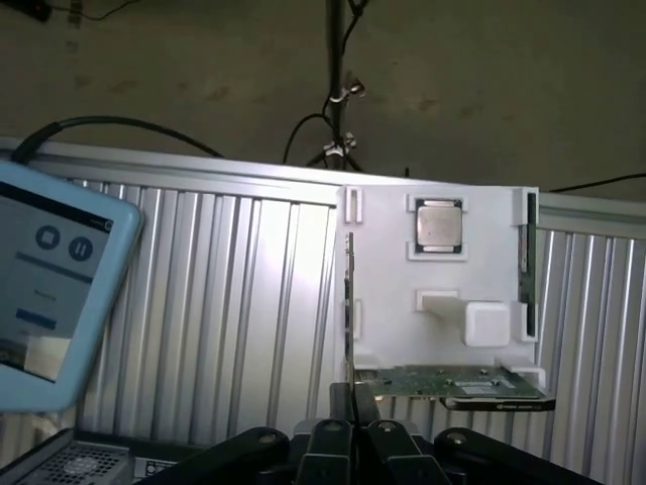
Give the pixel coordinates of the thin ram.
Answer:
[348, 303]

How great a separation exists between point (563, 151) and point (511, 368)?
3.810 feet

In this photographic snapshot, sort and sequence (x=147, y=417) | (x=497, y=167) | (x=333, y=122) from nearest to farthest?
(x=147, y=417), (x=333, y=122), (x=497, y=167)

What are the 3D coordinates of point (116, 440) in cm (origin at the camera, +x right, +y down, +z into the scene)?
(-21.0, 19.7, 40.1)

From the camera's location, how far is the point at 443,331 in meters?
0.390

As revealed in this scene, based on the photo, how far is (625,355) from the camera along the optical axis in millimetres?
394

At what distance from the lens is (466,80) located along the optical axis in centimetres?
128.4

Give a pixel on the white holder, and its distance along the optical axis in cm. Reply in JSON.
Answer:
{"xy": [389, 257], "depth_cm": 39.5}

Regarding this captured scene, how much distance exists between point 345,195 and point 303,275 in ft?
0.302

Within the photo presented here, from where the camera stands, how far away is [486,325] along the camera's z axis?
0.822 ft

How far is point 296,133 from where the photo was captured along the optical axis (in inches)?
50.38

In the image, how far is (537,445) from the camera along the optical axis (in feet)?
1.300

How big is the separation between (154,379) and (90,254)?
14.1cm

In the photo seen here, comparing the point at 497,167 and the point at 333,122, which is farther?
the point at 497,167

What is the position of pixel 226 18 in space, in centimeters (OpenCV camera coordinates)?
(-31.8, -76.1, 131.2)

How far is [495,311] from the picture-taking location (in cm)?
25.1

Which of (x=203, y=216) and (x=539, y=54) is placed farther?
(x=539, y=54)

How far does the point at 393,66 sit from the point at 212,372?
1.190m

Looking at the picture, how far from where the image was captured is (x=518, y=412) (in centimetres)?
39.9
